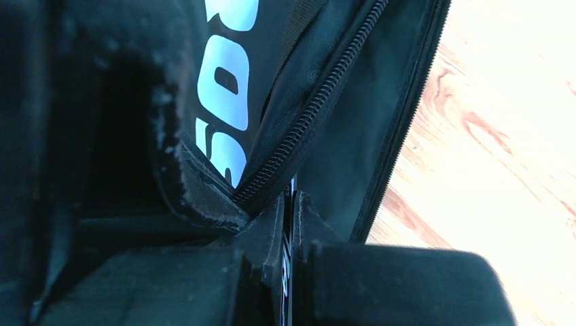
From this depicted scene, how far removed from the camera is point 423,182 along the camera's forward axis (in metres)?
0.239

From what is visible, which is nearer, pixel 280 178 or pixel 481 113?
pixel 280 178

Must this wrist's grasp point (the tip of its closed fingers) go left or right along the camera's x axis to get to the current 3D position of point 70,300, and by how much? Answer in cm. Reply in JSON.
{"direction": "left", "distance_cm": 1.7}

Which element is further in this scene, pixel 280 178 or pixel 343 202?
pixel 343 202

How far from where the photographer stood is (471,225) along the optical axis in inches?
9.63

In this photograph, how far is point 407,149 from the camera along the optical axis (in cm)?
23.7

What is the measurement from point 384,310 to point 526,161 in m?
0.289

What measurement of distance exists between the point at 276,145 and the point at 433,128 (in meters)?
0.182

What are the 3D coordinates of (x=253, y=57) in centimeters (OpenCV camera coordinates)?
(-2.3, -7.6, 21.3)

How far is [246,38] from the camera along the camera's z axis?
0.708 ft

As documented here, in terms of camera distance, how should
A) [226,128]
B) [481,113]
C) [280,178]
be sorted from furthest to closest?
[481,113] > [226,128] > [280,178]

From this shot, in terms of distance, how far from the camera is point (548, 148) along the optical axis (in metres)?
0.244

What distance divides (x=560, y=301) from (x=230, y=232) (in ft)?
1.062

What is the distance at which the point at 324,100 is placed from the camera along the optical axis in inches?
4.10

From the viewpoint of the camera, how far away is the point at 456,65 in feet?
0.769

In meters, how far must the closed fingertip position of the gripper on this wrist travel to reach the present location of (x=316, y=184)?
0.084

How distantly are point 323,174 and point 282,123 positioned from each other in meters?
0.124

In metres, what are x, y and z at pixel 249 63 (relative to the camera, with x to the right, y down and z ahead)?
(-0.026, -0.072, 0.213)

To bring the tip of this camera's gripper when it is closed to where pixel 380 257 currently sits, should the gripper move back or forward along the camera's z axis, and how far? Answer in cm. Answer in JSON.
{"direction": "back", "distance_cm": 11.6}

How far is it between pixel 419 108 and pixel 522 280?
0.579ft

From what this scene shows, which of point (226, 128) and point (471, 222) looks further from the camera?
point (471, 222)

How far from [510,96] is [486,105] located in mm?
22

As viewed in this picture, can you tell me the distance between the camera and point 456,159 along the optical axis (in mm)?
240

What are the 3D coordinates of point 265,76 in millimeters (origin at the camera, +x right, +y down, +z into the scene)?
(-14, -61, 210)

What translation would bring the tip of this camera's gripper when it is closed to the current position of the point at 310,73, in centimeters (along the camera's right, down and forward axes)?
(1.6, -5.1, -4.0)

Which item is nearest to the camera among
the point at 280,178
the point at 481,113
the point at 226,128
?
the point at 280,178

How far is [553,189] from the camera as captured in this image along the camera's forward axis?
0.247 meters
